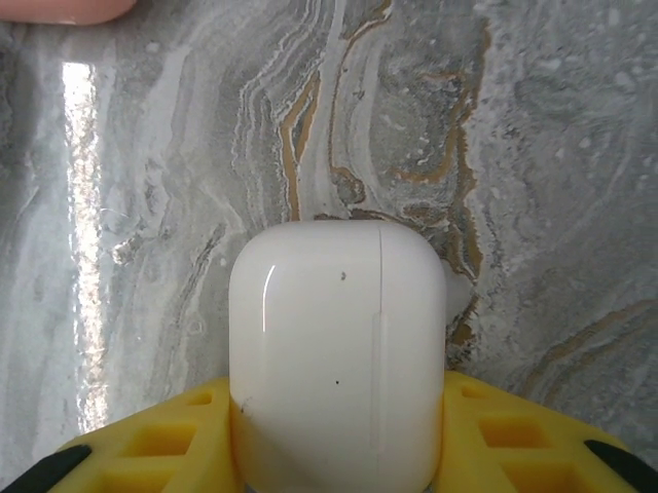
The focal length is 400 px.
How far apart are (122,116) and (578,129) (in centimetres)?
11.1

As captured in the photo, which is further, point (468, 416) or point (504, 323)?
point (504, 323)

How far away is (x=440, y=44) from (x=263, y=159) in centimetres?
5.1

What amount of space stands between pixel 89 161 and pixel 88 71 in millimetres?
21

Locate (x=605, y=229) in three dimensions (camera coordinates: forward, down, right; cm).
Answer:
(10.1, -0.4, 6.9)

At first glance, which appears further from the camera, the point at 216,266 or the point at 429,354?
the point at 216,266

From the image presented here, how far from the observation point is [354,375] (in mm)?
74

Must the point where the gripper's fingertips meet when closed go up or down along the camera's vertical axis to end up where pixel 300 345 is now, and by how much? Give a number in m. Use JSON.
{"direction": "up", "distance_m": 0.017}

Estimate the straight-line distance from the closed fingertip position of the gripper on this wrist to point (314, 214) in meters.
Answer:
0.044

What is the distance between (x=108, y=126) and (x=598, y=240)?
0.405 ft

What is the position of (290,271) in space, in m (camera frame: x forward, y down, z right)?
(0.075, 0.005, -0.007)

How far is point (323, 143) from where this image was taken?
0.097 metres

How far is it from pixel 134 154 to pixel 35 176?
24mm

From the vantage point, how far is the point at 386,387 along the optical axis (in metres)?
0.074

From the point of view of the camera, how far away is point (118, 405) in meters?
0.097

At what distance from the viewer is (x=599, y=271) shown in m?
0.101

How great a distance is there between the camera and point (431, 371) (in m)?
0.077

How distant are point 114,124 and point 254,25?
1.60 inches

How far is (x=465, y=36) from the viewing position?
0.319 ft

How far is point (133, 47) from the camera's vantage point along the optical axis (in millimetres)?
94

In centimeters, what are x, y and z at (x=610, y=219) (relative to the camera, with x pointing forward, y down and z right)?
(10.1, -0.7, 7.1)

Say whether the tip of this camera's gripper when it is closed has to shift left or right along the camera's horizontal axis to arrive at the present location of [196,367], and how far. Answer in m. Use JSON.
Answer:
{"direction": "left", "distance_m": 0.033}

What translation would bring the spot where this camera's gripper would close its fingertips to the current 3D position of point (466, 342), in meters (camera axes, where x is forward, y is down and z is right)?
(0.007, -0.011, 0.033)

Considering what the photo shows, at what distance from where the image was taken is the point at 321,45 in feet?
0.314

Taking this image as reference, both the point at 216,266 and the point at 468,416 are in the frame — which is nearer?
the point at 468,416
